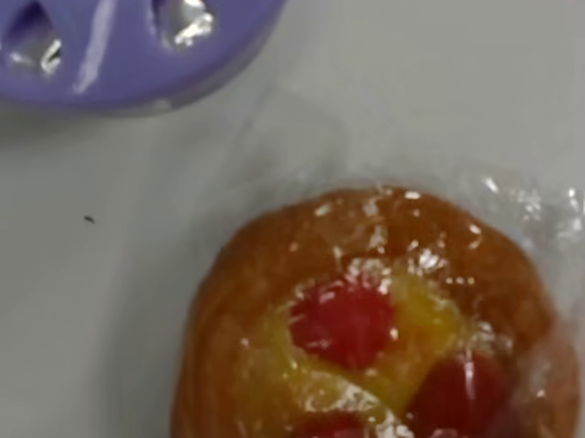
<question>Roughly how far is the pastry seen at column 374, row 398 from the surface at column 226, row 5 in the actual scene?</question>
<answer>Looks like 69 millimeters.</answer>
<question>What's the depth to the pastry seen at column 374, row 398?</question>
<answer>The pastry seen at column 374, row 398 sits about 158 millimeters away.</answer>
<question>At what distance from the camera does the surface at column 226, row 5 appear?</question>
<answer>142 millimeters from the camera.</answer>
<question>I'd like the distance from the camera to the surface at column 371, row 151.</question>
<answer>That's 188 millimeters.</answer>
<question>From this vantage point, how far off is the surface at column 0, row 150?</question>
<answer>That's 188 millimeters.</answer>
